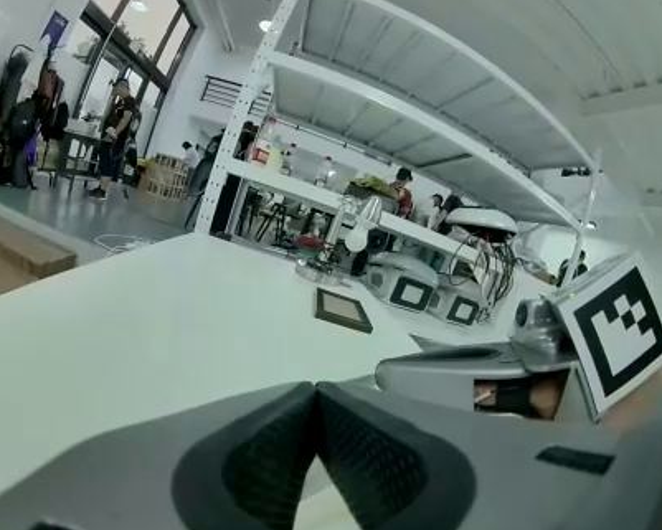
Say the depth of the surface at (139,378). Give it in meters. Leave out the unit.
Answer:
0.17
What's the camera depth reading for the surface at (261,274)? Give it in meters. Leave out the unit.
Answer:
0.57
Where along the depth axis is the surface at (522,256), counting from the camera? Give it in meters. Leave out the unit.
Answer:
1.37
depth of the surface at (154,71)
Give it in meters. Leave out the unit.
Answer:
3.57
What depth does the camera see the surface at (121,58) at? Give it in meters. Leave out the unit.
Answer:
2.58
